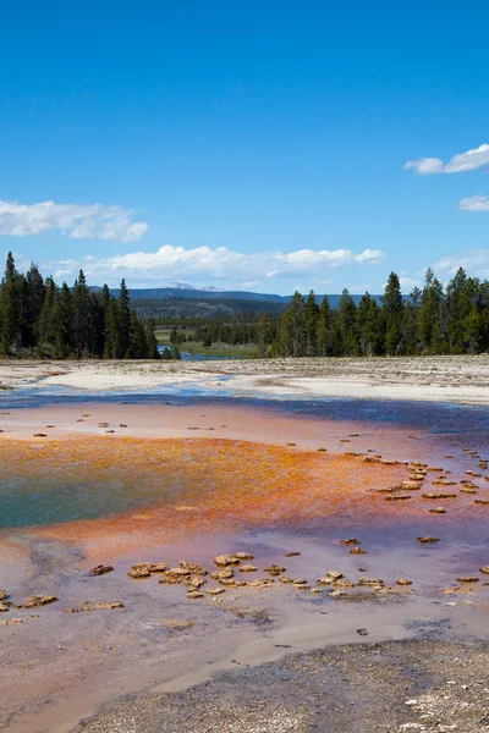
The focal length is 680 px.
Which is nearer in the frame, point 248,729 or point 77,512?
point 248,729

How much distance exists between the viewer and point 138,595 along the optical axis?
10719mm

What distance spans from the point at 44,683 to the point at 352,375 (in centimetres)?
5106

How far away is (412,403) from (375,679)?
31.3 metres

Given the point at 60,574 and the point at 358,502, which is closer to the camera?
the point at 60,574

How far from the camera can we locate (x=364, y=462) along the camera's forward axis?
21.5 meters

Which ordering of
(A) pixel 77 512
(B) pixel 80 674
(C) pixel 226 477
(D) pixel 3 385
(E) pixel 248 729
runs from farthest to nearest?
(D) pixel 3 385 > (C) pixel 226 477 > (A) pixel 77 512 > (B) pixel 80 674 > (E) pixel 248 729

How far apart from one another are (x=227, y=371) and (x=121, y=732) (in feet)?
189

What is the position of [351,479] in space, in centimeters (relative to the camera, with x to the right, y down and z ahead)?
(301, 318, 1917)

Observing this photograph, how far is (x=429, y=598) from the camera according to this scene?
10.4m

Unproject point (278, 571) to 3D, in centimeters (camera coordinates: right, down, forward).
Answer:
(58, 353, 1177)

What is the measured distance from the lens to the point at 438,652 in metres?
8.32

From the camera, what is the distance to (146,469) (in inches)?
805

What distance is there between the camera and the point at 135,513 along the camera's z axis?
15.8 metres

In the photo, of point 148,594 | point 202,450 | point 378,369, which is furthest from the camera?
point 378,369

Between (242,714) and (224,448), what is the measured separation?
56.5 ft

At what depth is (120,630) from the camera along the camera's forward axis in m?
9.33

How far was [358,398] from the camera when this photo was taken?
4062 centimetres

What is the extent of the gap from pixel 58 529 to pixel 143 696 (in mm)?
7674

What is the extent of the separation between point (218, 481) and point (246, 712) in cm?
1216

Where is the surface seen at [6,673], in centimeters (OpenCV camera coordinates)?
(-280, 362, 802)

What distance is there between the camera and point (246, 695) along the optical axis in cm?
736

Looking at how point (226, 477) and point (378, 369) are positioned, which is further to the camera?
point (378, 369)
